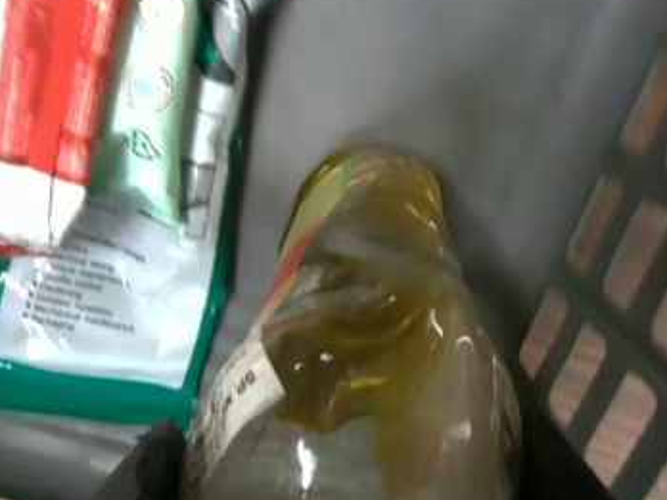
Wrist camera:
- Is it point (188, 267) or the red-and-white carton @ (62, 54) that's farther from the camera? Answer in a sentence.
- Point (188, 267) lies farther out.
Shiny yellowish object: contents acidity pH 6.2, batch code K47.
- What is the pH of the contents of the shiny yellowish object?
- pH 6.2
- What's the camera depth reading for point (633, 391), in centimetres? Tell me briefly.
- About 13.9 cm from the camera.
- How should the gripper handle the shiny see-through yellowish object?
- Hold it gently but firmly around its wider part, since its smooth surface could slip.
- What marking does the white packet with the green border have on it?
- It has a bulleted list printed in small dark text.
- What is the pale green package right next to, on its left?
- The red-and-white package
